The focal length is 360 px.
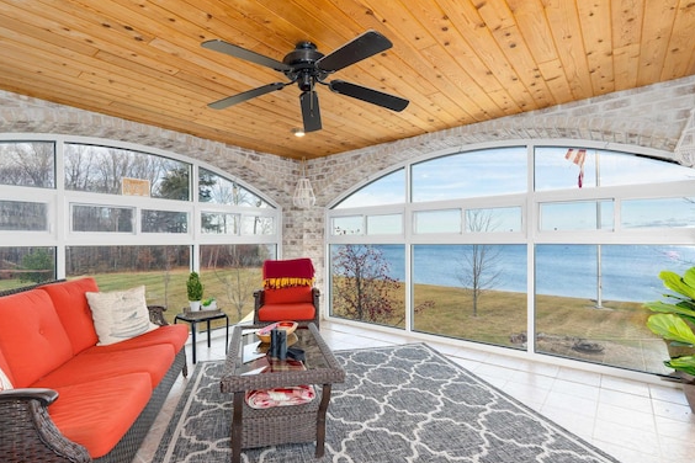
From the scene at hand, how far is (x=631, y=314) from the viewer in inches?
143

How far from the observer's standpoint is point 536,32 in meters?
2.33

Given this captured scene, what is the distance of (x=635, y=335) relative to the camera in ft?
11.7

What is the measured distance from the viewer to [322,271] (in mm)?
5970

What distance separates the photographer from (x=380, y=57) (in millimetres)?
2570

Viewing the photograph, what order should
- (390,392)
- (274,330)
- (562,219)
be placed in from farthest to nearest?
1. (562,219)
2. (390,392)
3. (274,330)

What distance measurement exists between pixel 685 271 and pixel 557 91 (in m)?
1.85

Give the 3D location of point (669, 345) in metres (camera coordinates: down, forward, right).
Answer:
(0.95, 3.02, 2.66)

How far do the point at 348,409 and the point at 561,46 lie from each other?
3.05 m

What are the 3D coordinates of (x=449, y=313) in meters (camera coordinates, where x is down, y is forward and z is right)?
(1.11, 4.81, 1.36)

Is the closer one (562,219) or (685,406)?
(685,406)

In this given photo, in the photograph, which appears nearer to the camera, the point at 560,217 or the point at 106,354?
the point at 106,354

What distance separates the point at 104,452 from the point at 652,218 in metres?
4.56

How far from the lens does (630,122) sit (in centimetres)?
331

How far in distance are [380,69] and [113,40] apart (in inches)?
71.7

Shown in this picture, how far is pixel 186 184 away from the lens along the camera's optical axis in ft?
15.5

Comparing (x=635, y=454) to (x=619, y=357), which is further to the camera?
(x=619, y=357)

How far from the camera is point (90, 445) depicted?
1540 mm

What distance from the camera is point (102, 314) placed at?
2804 mm

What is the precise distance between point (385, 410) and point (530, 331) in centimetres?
223

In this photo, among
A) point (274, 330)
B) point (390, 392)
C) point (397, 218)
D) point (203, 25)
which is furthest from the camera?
point (397, 218)

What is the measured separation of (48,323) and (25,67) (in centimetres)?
190

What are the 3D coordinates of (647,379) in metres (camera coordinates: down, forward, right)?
(1.39, 3.38, 2.78)
